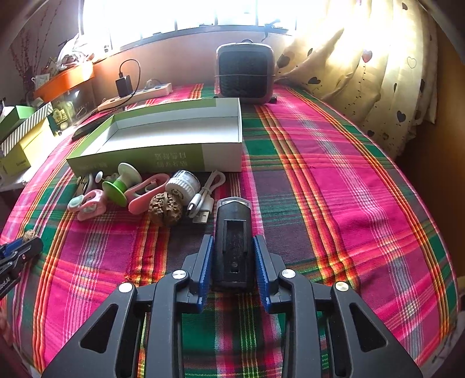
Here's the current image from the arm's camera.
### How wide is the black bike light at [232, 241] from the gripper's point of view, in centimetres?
Close to 2.3 cm.

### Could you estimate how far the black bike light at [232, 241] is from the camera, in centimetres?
Depth: 10.7 cm.

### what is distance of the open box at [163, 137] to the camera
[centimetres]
Maybe 24.4 cm.

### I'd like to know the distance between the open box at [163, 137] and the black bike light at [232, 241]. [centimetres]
Looks like 20.6 cm.

